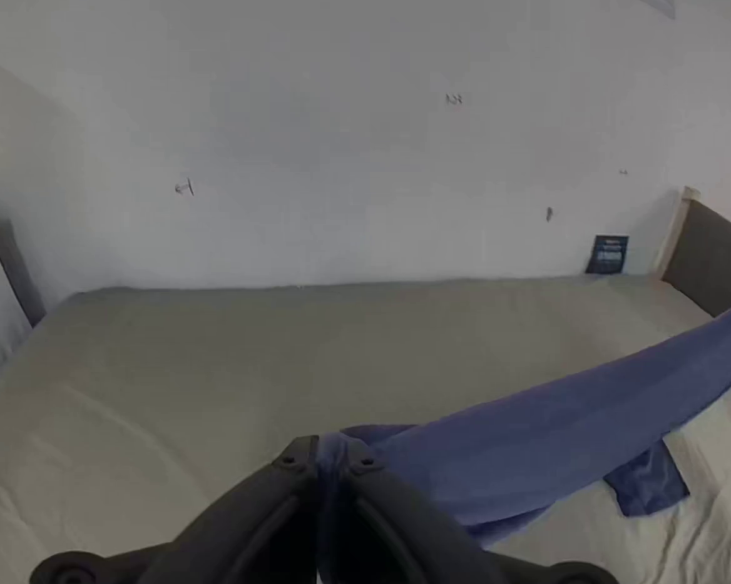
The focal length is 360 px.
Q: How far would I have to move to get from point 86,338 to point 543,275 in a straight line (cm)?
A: 126.8 cm.
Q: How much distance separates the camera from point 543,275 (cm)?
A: 104.0 cm.
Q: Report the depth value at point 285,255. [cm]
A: 88.1 cm.
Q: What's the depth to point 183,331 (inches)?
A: 27.5 in.
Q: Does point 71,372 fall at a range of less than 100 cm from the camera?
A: Yes.
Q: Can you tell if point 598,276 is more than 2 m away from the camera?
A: No.
